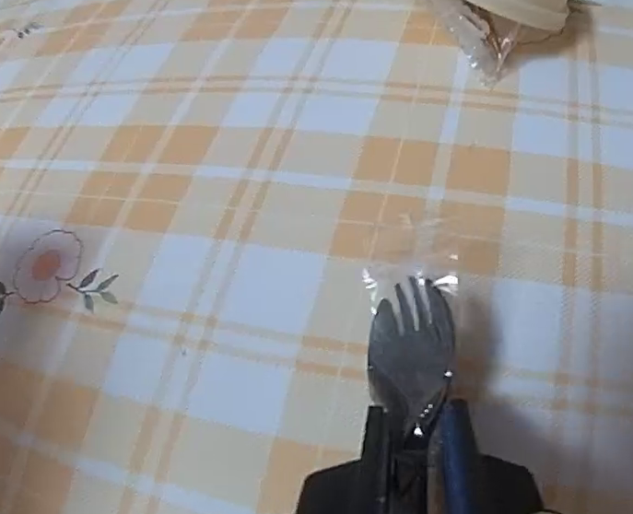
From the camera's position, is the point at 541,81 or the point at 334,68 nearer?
the point at 541,81

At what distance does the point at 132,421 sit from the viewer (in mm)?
149

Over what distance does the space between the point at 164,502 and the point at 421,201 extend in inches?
4.48

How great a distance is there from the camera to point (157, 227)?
0.186 m

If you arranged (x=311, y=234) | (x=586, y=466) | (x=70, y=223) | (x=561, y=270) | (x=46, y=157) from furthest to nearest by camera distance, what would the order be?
(x=46, y=157) > (x=70, y=223) > (x=311, y=234) > (x=561, y=270) > (x=586, y=466)

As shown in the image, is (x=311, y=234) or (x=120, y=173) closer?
(x=311, y=234)

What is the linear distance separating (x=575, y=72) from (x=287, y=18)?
5.02 inches

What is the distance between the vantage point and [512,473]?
91 millimetres

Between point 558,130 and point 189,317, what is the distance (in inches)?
5.25

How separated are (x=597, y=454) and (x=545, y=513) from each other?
5.4cm

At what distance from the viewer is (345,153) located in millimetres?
187

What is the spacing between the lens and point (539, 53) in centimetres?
20.0

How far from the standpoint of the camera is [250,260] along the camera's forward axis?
0.170 m

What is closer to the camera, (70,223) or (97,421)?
(97,421)

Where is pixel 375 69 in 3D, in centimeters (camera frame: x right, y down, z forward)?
(2.1, -7.2, 20.9)

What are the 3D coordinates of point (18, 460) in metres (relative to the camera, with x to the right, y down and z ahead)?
(-0.094, 0.059, 0.149)

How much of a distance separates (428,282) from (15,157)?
0.640 feet

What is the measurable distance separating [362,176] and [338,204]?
0.043 ft

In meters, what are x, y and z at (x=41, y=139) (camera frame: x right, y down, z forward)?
(-0.126, -0.053, 0.232)

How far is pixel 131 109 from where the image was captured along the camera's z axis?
0.227m

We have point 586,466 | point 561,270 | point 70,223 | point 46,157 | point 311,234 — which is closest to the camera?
point 586,466

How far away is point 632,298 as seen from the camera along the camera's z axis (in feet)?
0.453

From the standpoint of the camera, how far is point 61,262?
0.615ft
